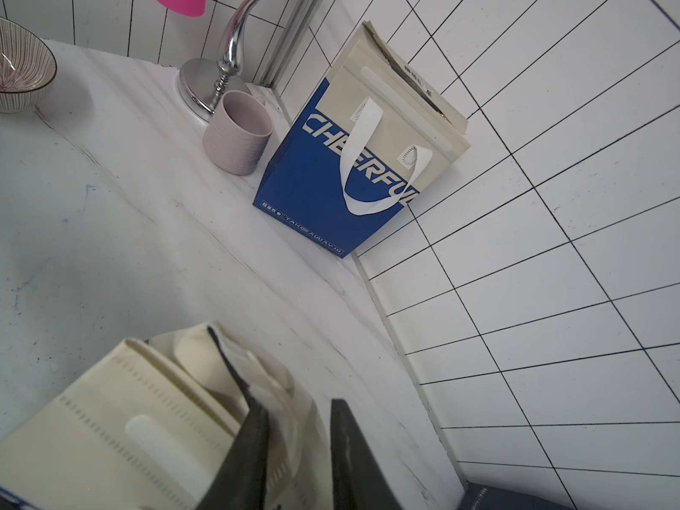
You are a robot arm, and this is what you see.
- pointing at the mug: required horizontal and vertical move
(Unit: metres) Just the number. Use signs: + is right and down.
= [-0.098, -0.045]
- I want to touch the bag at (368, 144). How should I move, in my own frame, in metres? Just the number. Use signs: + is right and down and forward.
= [0.090, -0.041, 0.345]
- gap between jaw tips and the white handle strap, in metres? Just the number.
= 0.381
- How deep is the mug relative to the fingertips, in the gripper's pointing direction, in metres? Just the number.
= 0.409
